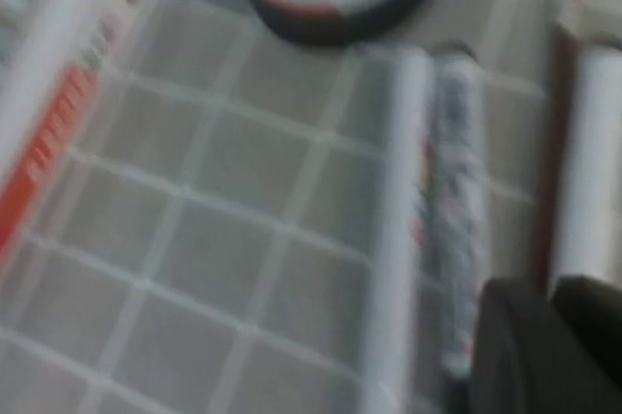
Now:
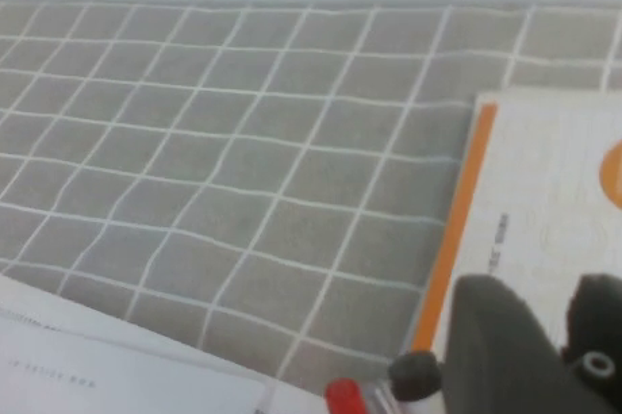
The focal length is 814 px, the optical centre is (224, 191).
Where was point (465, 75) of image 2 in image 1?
out of view
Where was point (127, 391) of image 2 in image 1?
out of view
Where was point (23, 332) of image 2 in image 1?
out of view
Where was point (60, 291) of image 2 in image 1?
out of view
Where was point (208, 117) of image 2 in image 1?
out of view
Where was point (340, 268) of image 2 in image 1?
out of view
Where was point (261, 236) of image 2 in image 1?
out of view
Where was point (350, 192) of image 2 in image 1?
out of view
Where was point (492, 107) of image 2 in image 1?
out of view
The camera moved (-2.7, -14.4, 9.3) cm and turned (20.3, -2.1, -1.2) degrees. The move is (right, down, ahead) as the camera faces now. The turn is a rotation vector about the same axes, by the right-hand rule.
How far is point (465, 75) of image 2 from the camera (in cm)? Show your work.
Same point in image 1: out of view, so can't triangulate
Depth by eye ≈ 46.3 cm
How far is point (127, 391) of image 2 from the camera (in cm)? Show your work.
Same point in image 1: out of view, so can't triangulate
Depth by eye ≈ 35.6 cm
